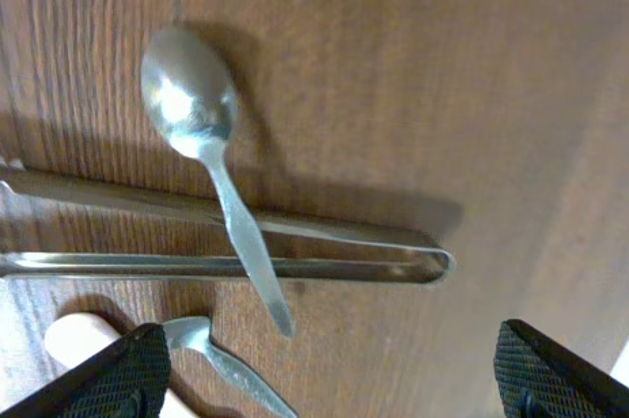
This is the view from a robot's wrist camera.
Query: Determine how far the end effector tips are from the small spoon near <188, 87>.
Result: 96 mm
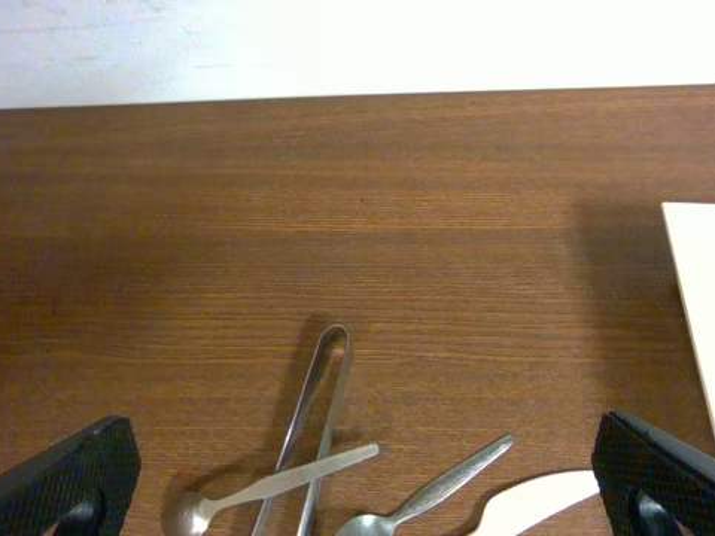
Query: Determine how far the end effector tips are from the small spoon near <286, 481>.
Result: 217 mm
